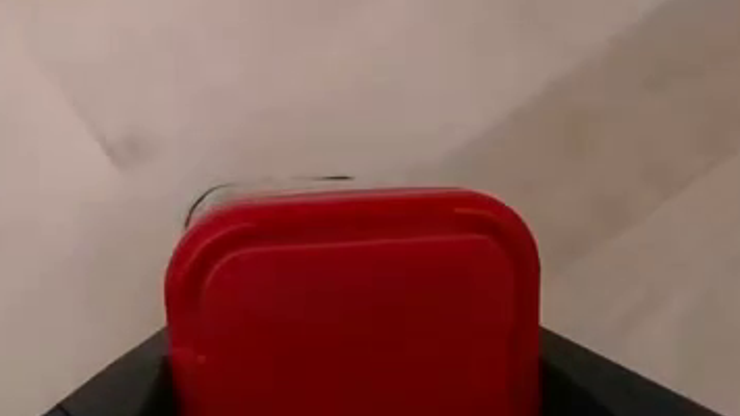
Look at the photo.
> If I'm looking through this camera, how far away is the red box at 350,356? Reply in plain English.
The red box at 350,356 has a depth from the camera of 80 mm.
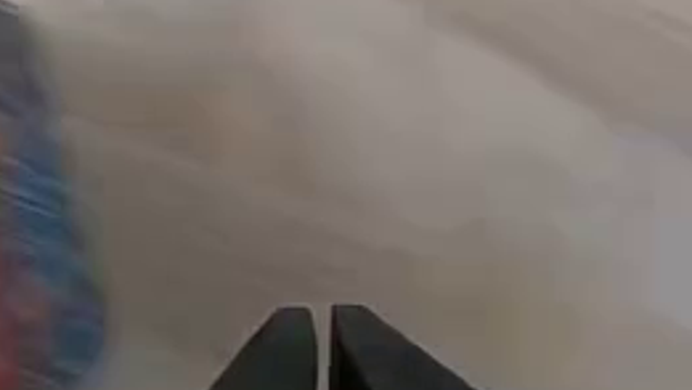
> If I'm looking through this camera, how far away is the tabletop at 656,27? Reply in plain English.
The tabletop at 656,27 has a depth from the camera of 145 mm.
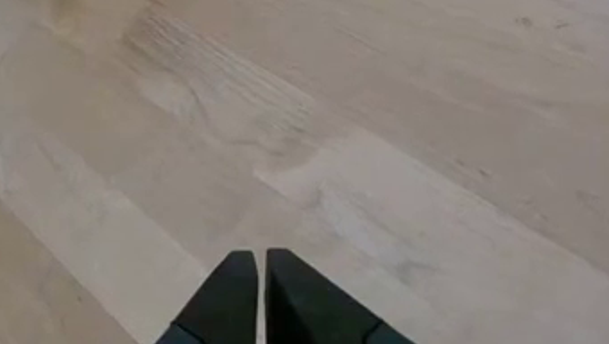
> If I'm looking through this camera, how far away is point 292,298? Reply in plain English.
Point 292,298 has a depth from the camera of 83 mm.
